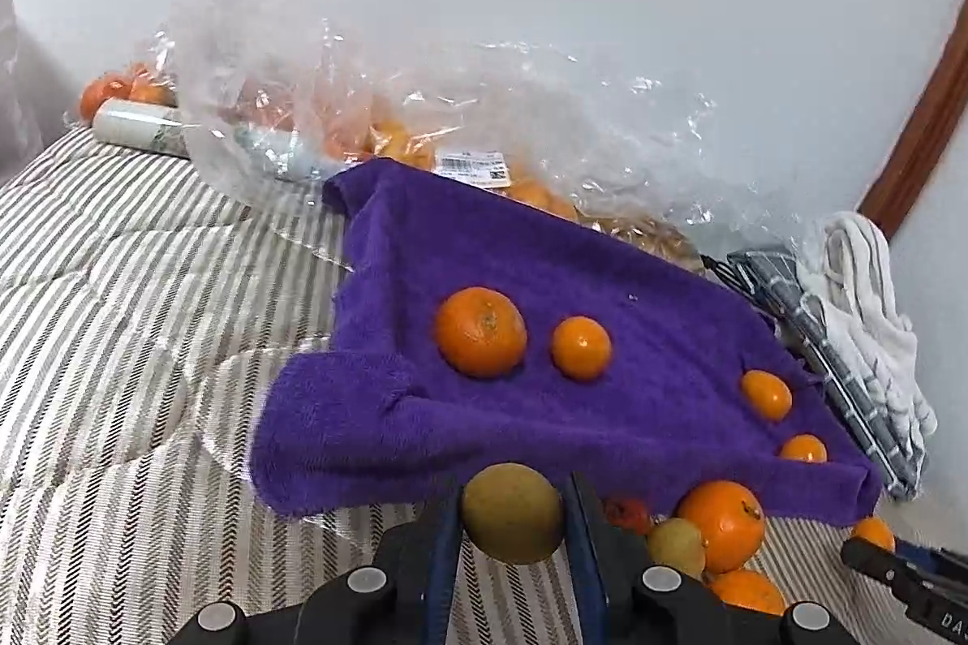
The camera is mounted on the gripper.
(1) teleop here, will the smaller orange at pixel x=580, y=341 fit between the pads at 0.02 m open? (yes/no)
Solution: no
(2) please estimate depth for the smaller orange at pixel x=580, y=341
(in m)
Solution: 0.244 m
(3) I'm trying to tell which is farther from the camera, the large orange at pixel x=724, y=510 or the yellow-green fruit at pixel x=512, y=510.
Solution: the large orange
